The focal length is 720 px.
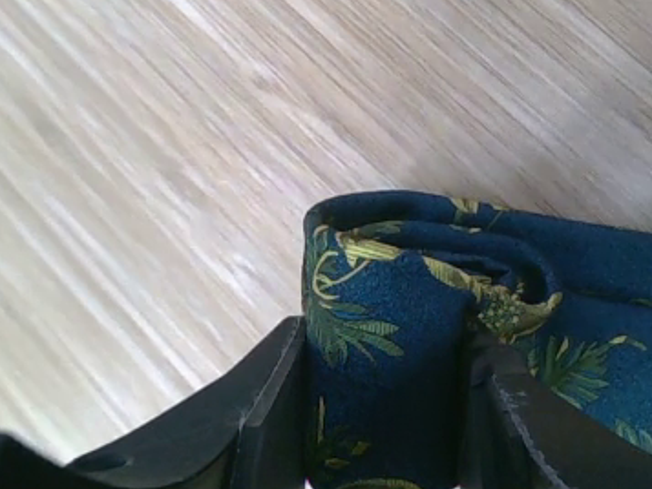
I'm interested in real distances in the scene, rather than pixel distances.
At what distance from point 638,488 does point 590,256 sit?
0.305 feet

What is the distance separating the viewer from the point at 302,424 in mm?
126

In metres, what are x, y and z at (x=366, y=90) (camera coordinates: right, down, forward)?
(0.011, -0.040, 0.187)

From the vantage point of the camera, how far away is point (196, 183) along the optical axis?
21.5 cm

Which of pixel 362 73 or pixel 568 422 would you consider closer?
pixel 568 422

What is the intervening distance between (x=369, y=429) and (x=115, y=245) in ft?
0.443

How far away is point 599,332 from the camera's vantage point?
150 millimetres

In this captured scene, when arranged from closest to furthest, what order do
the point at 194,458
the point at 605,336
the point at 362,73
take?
the point at 194,458 < the point at 605,336 < the point at 362,73

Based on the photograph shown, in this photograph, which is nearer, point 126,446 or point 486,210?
point 126,446

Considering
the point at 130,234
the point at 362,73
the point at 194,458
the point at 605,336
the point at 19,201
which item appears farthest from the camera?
the point at 19,201

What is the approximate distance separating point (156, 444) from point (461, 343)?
60 mm

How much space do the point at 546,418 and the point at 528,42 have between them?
0.341 feet

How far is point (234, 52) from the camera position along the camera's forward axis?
20.4 cm

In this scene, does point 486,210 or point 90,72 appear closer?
point 486,210

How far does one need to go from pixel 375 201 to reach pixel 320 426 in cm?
5.5

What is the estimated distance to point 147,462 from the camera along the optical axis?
77mm

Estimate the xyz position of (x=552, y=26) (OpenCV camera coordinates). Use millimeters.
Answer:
(53, -51, 163)

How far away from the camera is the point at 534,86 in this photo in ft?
0.547

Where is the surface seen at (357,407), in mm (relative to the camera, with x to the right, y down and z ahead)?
(5, 28, 123)

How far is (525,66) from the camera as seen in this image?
167mm

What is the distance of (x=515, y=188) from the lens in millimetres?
171

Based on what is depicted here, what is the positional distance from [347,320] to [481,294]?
0.025 meters

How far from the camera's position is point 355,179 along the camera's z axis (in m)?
0.191
